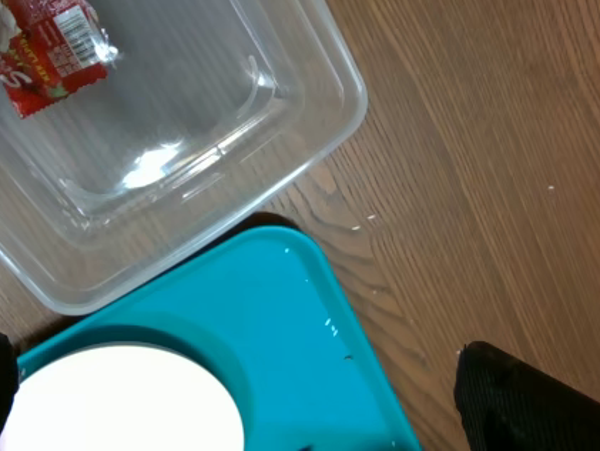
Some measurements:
Input: Distance the end effector must still advance to draw level with the red wrapper at column 57, row 57, in meters?
Output: 0.203
Input: I need to center on the red wrapper at column 57, row 57. Shift left or right?
Output: left
